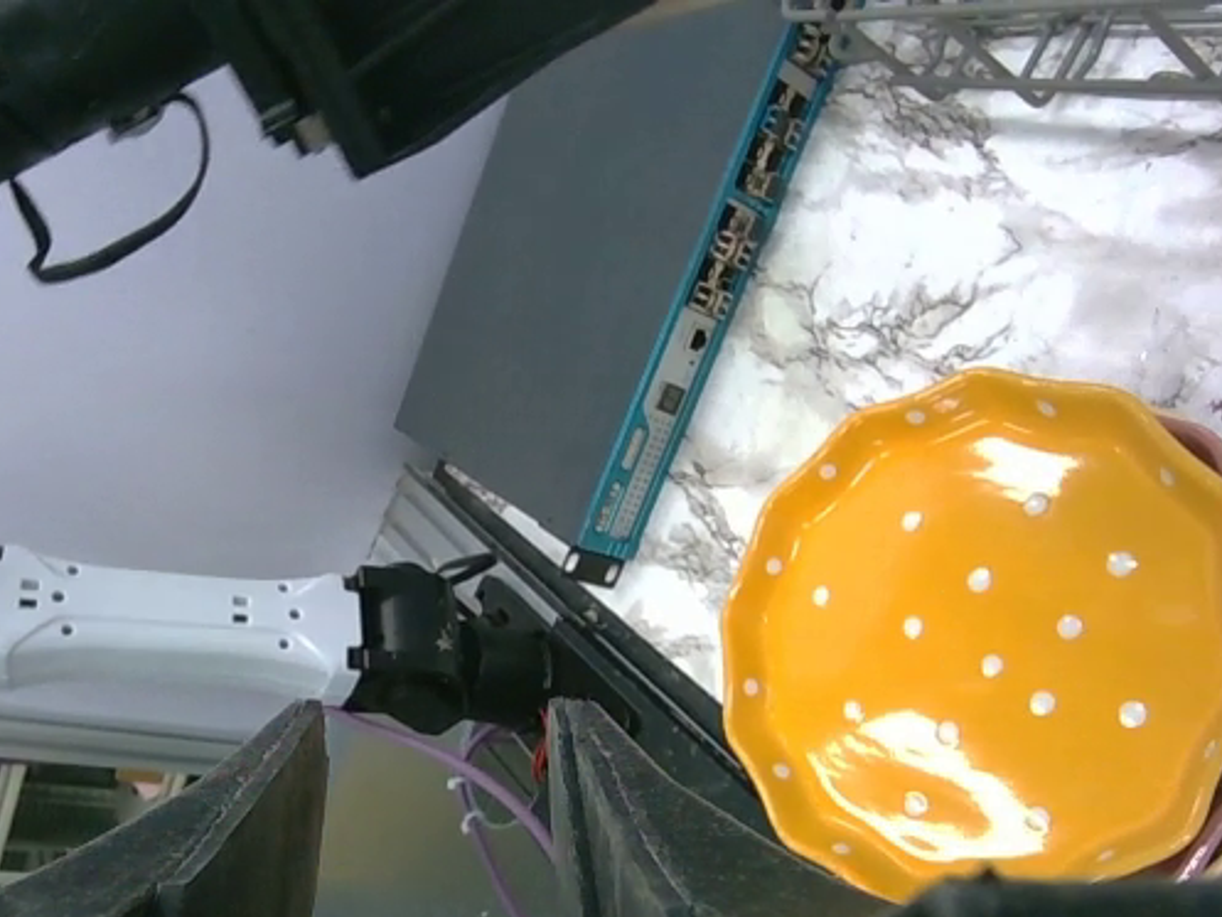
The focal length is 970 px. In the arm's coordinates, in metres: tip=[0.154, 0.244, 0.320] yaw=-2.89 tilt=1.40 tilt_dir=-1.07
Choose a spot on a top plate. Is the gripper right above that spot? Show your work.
Top plate: at (994, 615)
Going straight down, the gripper lands at: (1159, 845)
Error right in the image ≈ -0.036 m
Error up in the image ≈ 0.086 m
Image right, in the arm's axes = (cos(yaw), sin(yaw)) = (cos(-2.89), sin(-2.89)) = (-0.969, -0.249)
Image up, in the arm's axes = (-sin(yaw), cos(yaw)) = (0.249, -0.969)
Move = error right * image right + error up * image up = -0.036 * (-0.969, -0.249) + 0.086 * (0.249, -0.969) = (0.056, -0.074) m
New position = tip + move = (0.154, 0.244) + (0.056, -0.074) = (0.210, 0.170) m
Length of the move = sqrt(0.056^2 + (-0.074)^2) = 0.093 m
Lined up (within 0.02 m)? 0.093 >= 0.02, so no
